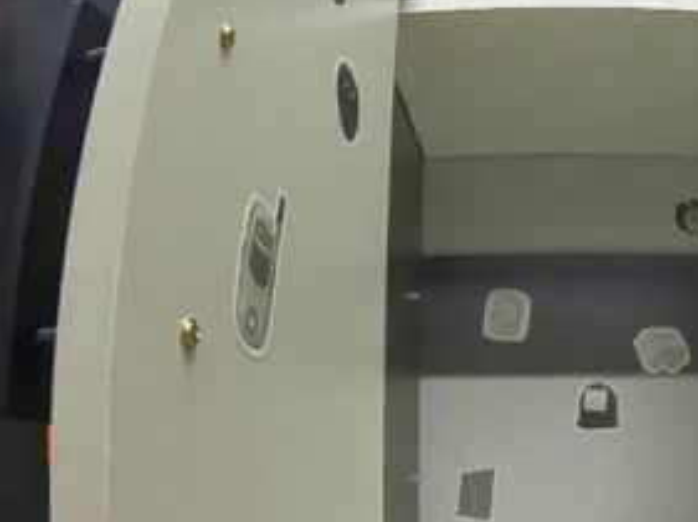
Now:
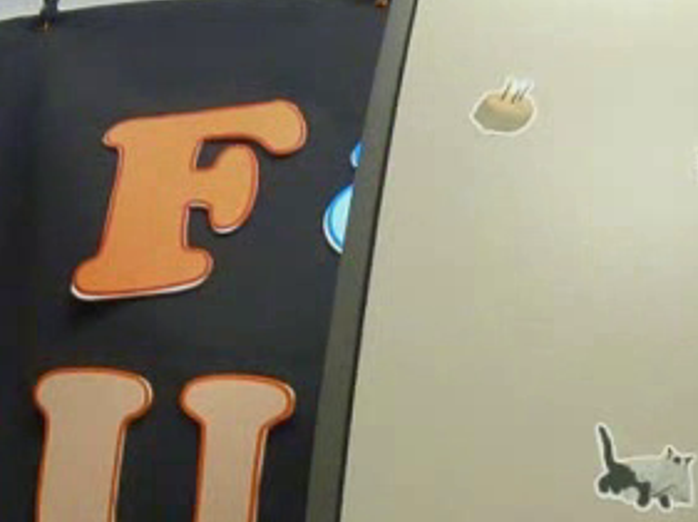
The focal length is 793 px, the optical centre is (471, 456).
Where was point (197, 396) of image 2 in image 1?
hidden
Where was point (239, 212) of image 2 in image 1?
hidden
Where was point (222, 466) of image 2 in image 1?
hidden
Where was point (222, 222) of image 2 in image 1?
hidden
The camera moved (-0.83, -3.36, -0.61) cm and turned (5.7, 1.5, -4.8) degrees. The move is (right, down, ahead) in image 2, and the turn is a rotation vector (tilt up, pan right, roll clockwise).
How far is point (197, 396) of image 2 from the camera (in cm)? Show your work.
Same point in image 1: hidden, so can't triangulate
Depth ≈ 84.0 cm
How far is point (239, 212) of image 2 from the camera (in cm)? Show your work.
Same point in image 1: hidden, so can't triangulate
Depth ≈ 89.7 cm
